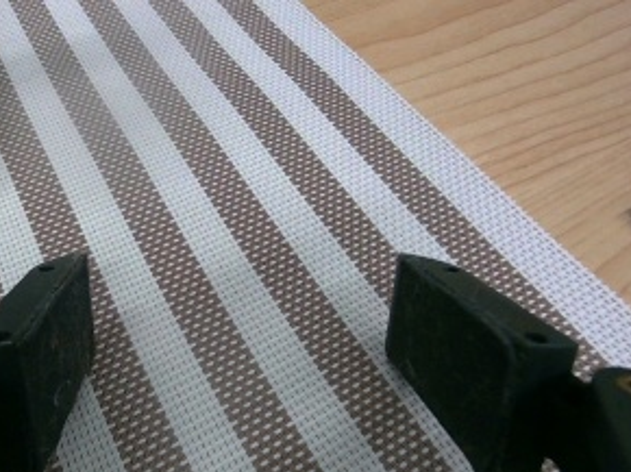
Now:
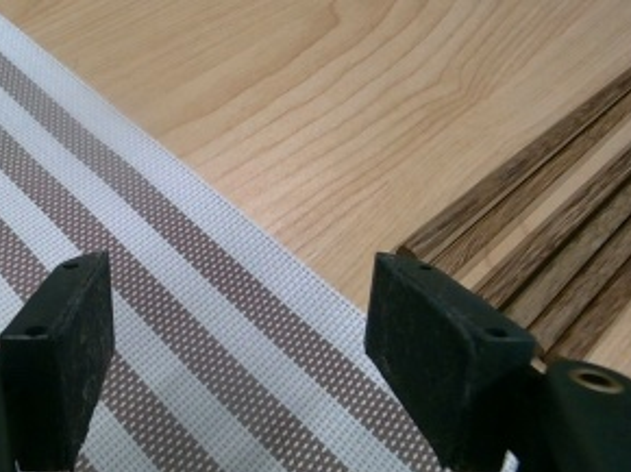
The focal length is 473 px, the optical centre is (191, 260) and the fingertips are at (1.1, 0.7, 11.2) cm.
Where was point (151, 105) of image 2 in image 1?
[350, 17]
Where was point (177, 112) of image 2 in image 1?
[379, 28]
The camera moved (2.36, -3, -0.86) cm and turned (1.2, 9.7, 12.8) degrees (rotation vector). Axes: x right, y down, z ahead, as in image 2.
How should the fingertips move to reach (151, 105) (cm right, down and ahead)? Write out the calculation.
Same point in image 1: (350, 17)
Lens distortion: small
Without the rotation = (350, 17) rotated by (-1.2, -9.7, -12.8) degrees = (211, 18)
Shift in y = 18 − 105 = -87 px
Pixels from centre = 18 − 260 = -242 px
Depth = (focal length × move down − pixels from centre × move ahead) ÷ shift = (473 × (-3) − (-242) × (-0.86)) ÷ (-87) = (-1419 − 208.12) ÷ (-87) = -1627.12 ÷ (-87) = 18.7 cm
Right of the camera = (x − centre x) × depth ÷ focal length = (151 − 191) × 18.7 ÷ 473 = -1.6 cm
Down from the camera = (y − centre y) × depth ÷ focal length = (105 − 260) × 18.7 ÷ 473 = -6.1 cm
Offset = (right, down, depth) − fingertips = (-1.6, -6.1, 18.7) − (1.1, 0.7, 11.2) = (-2.7, -6.8, 7.5) cm
Between the fingers? no
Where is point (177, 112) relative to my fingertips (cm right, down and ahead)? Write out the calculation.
Same point in image 1: (379, 28)
Lens distortion: small
Without the rotation = (379, 28) rotated by (-1.2, -9.7, -12.8) degrees = (240, 24)
Shift in y = 24 − 112 = -88 px
Pixels from centre = 24 − 260 = -236 px
Depth = (focal length × move down − pixels from centre × move ahead) ÷ shift = (473 × (-3) − (-236) × (-0.86)) ÷ (-88) = (-1419 − 202.96) ÷ (-88) = -1621.96 ÷ (-88) = 18.4 cm
Right of the camera = (x − centre x) × depth ÷ focal length = (177 − 191) × 18.4 ÷ 473 = -0.5 cm
Down from the camera = (y − centre y) × depth ÷ focal length = (112 − 260) × 18.4 ÷ 473 = -5.8 cm
Offset = (right, down, depth) − fingertips = (-0.5, -5.8, 18.4) − (1.1, 0.7, 11.2) = (-1.6, -6.5, 7.2) cm
Between the fingers? no
